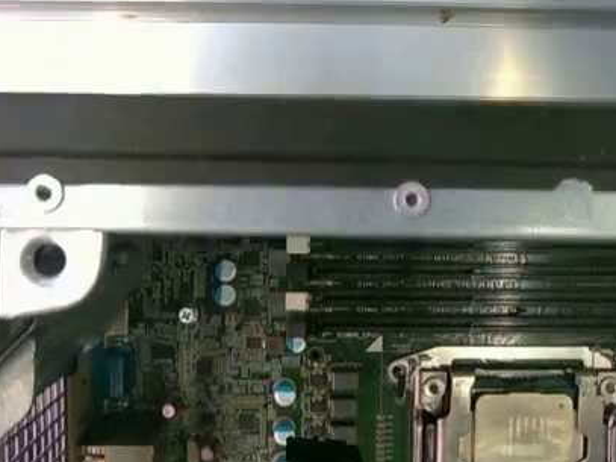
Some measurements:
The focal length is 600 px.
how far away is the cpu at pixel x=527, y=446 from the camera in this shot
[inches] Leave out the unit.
9.2

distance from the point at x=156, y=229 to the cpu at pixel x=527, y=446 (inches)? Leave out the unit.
8.0

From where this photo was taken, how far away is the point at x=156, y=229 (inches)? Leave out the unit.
3.2

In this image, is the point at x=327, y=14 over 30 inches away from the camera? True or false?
False

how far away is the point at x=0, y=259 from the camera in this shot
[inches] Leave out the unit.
3.2

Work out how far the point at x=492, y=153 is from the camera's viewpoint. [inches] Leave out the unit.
3.3

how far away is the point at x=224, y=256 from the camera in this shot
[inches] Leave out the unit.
9.2

